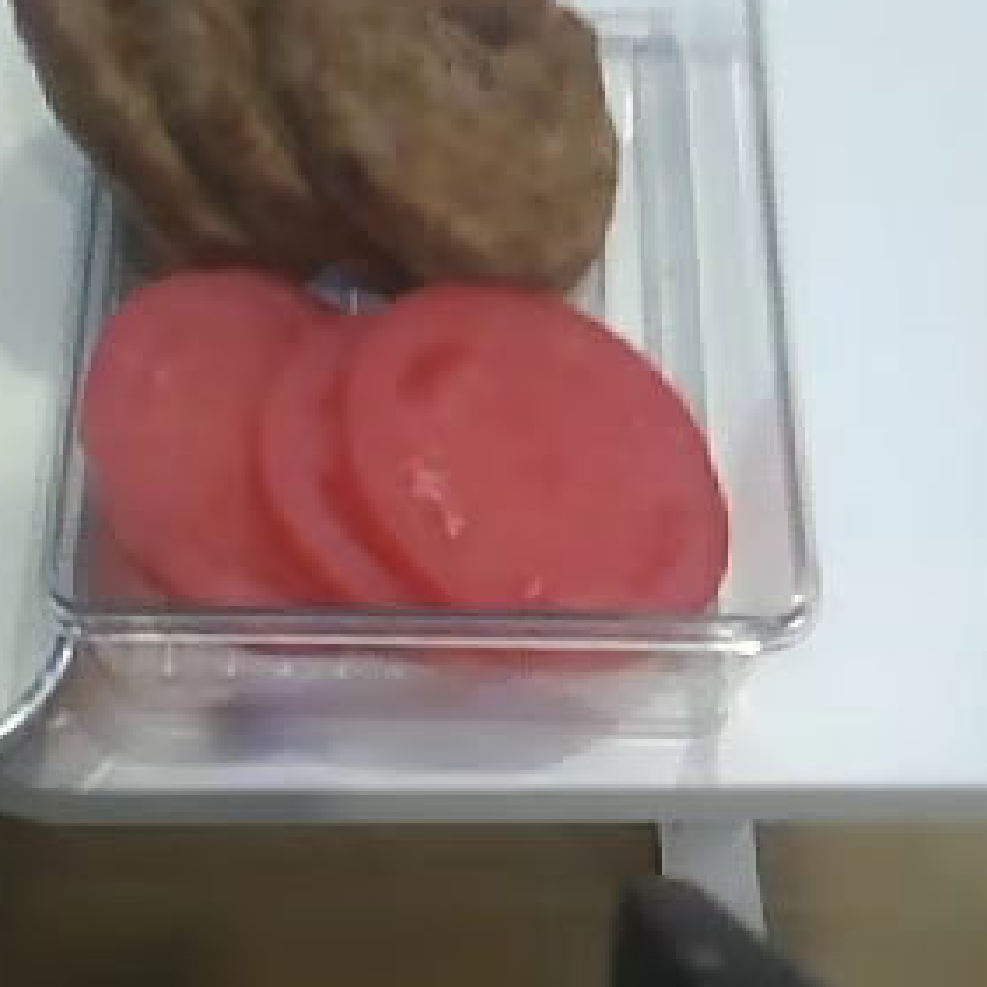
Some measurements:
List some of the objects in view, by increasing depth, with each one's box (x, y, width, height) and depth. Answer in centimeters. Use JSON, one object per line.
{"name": "red tomato slice", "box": [259, 315, 171, 291], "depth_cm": 31.7}
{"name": "red tomato slice", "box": [80, 270, 256, 336], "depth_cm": 32.0}
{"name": "red tomato slice", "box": [346, 284, 382, 328], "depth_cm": 32.7}

